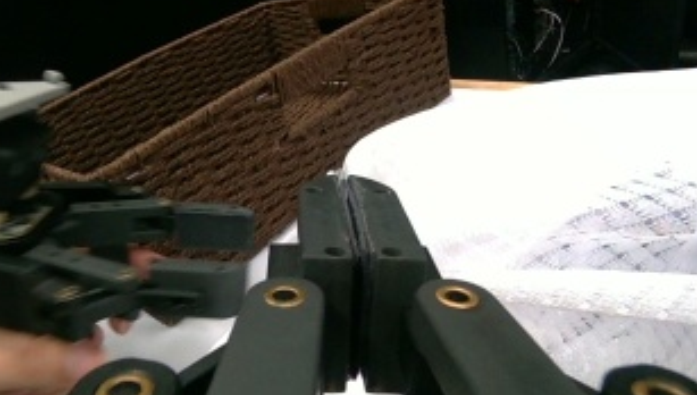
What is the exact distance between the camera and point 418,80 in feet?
1.595

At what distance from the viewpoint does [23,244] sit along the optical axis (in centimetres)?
18.5

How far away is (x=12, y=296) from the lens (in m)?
0.176

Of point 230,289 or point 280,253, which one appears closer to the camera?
point 280,253

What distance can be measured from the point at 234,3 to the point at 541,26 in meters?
1.114

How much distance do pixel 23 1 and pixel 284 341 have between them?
3.818 feet

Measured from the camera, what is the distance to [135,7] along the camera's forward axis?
42.60 inches

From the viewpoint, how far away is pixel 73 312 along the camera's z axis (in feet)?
0.583

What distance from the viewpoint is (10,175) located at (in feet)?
0.584

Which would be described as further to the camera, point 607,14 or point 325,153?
point 607,14

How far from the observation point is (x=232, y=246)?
0.835ft

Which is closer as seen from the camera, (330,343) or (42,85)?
(330,343)

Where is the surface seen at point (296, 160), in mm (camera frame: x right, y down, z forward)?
(-42, -29, 386)

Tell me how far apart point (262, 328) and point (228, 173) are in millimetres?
287

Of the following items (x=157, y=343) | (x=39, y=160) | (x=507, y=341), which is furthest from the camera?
(x=157, y=343)

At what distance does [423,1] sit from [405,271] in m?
0.432

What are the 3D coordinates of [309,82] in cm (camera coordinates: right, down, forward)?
(-3.1, -8.8, 37.9)

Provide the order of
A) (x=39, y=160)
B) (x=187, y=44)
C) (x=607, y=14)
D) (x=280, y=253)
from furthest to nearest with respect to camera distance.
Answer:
1. (x=607, y=14)
2. (x=187, y=44)
3. (x=39, y=160)
4. (x=280, y=253)

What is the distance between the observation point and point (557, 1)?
5.890ft

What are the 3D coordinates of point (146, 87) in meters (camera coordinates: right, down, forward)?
(-0.230, -0.125, 0.541)

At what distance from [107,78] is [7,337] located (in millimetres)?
387

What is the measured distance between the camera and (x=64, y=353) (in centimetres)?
19.5

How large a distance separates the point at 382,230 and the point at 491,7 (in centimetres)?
164.8
